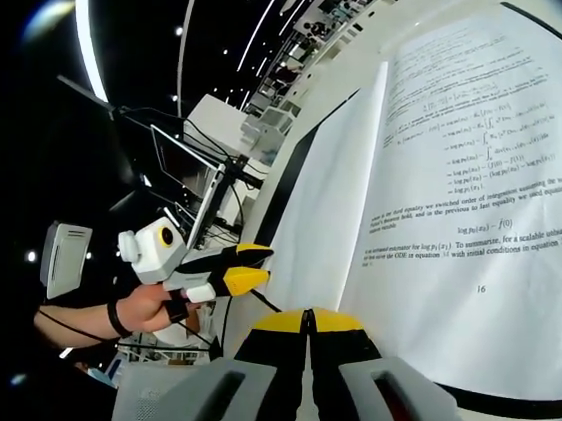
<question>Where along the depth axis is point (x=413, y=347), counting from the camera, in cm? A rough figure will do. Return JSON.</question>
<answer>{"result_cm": 5}</answer>
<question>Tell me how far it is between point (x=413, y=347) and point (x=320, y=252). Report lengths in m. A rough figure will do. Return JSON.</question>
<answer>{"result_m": 0.10}</answer>
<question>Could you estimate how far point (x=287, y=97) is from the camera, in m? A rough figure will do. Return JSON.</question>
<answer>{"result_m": 2.88}</answer>
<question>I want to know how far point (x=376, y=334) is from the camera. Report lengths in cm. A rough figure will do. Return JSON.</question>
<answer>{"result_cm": 7}</answer>
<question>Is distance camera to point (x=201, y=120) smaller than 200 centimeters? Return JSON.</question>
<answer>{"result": false}</answer>
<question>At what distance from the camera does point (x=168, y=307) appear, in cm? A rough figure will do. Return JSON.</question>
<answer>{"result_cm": 24}</answer>
